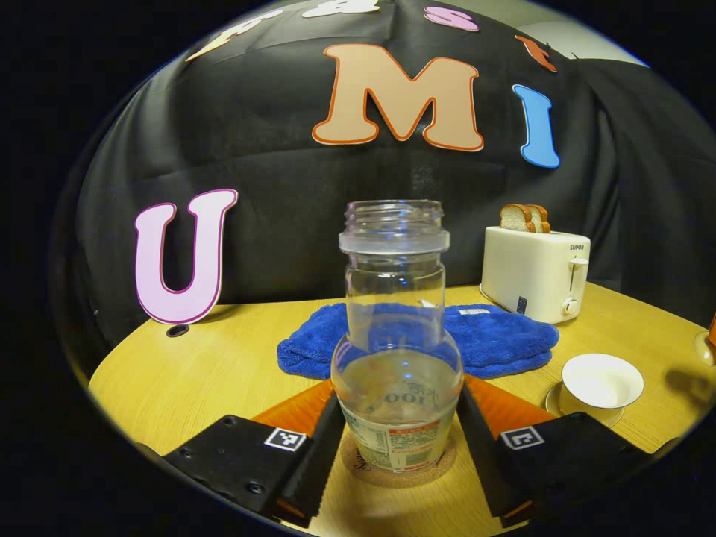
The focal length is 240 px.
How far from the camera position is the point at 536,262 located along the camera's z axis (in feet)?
0.863

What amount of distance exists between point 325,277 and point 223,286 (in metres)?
0.225

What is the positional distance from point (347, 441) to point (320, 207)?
0.388 m

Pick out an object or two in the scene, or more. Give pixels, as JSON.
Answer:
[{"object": "upright water bottle", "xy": [396, 350]}, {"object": "coaster", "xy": [397, 471]}]

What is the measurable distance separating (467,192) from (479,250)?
15.0 cm

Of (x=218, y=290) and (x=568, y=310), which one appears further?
(x=218, y=290)

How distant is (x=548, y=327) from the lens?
0.202 metres

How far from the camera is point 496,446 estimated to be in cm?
5.0

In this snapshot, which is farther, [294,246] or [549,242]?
[294,246]

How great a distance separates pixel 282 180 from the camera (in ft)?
1.274

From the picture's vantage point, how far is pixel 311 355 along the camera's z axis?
0.232 meters

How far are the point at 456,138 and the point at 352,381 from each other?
49.5 cm

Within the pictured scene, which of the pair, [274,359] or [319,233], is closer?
[274,359]

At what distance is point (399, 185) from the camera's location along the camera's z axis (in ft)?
1.350

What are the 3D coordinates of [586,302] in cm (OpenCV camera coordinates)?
(46.8, 7.9, 32.0)

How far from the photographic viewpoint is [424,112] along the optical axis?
0.357 metres

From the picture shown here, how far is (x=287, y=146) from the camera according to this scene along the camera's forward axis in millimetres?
367

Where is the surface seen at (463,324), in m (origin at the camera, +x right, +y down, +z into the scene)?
(0.133, 0.081, 0.275)
